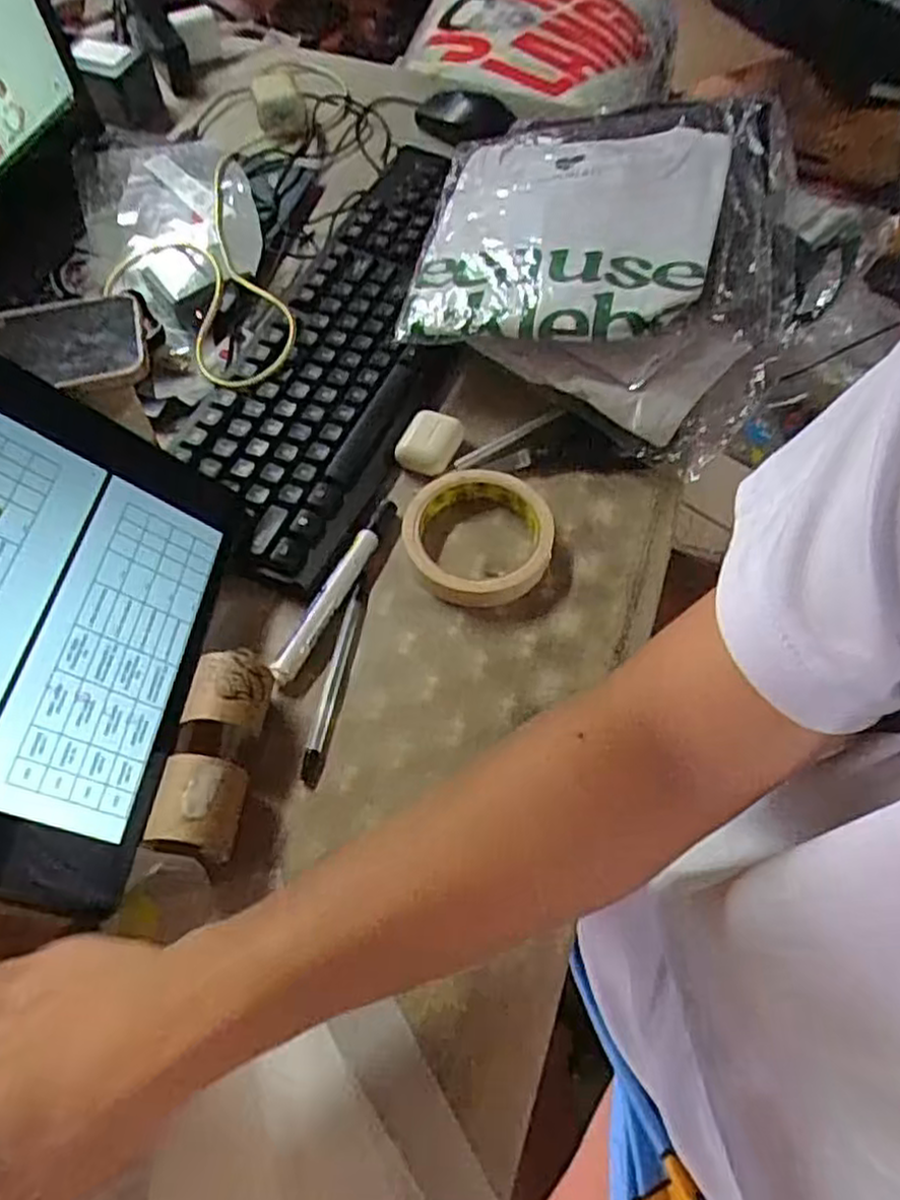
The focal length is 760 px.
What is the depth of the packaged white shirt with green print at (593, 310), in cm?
55.0
